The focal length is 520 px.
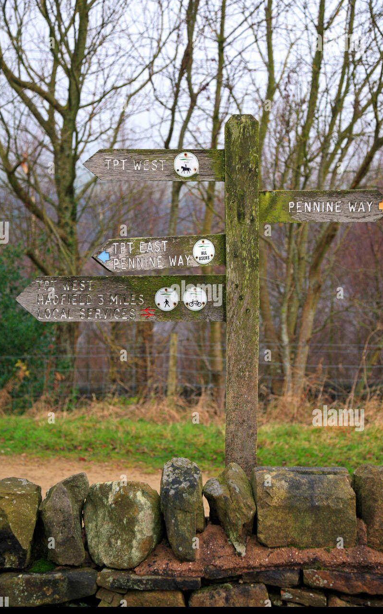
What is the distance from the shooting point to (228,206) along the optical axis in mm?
3396

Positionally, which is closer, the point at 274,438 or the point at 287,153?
the point at 274,438

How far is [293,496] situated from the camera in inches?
116

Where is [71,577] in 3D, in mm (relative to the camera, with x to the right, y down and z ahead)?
(-664, 1496, 2852)

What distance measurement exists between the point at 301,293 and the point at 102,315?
8.02m

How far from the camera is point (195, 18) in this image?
903 centimetres

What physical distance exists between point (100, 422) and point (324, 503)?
15.9 feet

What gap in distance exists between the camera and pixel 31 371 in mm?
9282

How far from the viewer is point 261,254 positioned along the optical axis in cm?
1102

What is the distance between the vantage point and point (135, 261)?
352 centimetres

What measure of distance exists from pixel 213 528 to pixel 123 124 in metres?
8.50

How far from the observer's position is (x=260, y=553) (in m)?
2.90

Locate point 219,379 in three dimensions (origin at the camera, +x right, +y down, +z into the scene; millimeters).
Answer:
(608, 1558, 11173)

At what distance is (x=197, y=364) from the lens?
42.2 feet

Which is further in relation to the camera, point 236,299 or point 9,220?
point 9,220

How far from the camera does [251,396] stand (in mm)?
3417

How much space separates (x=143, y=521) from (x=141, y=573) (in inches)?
10.6

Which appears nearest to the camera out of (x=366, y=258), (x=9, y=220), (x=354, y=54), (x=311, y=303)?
(x=354, y=54)

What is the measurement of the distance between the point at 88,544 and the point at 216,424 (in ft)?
14.4

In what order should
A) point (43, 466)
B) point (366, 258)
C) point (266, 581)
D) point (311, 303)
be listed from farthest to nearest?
point (366, 258)
point (311, 303)
point (43, 466)
point (266, 581)

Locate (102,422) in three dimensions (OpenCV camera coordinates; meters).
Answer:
(-1.23, 1.61, 7.19)

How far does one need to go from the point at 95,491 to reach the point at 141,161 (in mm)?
2119

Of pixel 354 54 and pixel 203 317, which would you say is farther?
pixel 354 54
